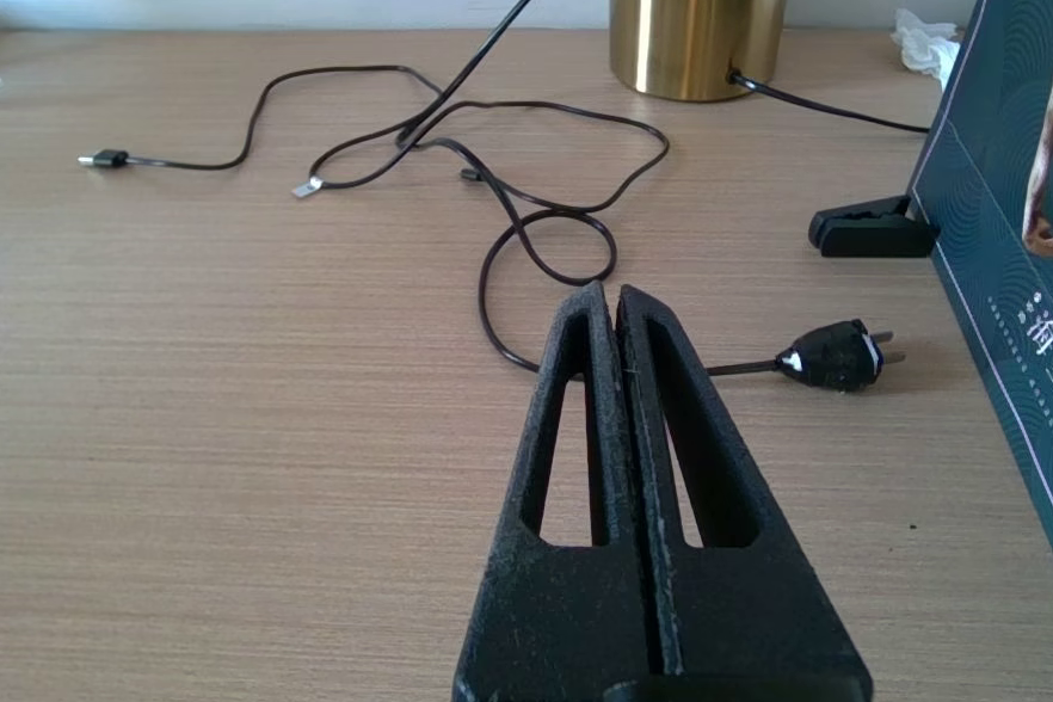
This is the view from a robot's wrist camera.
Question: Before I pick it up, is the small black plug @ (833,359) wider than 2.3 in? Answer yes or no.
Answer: no

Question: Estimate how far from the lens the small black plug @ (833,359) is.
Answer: 13.4 in

